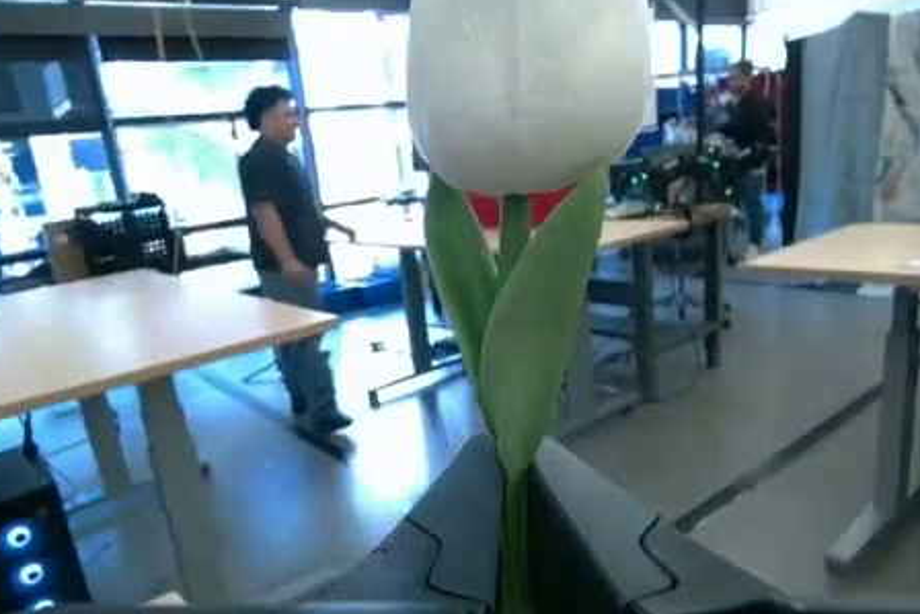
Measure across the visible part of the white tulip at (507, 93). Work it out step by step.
True span: about 3.4 cm
Edges: (409, 93), (647, 93)
Apparent span = 647 - 409 = 238 px
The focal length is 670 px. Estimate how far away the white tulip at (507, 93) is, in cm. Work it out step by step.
Distance = focal length * true span / apparent span = 670 * 3.4 / 238 = 9.6 cm
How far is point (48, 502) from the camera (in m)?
1.83
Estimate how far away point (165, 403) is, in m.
1.60
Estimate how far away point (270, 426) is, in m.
3.39
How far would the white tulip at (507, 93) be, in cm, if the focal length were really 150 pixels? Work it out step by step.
Distance = focal length * true span / apparent span = 150 * 3.4 / 238 = 2.1 cm
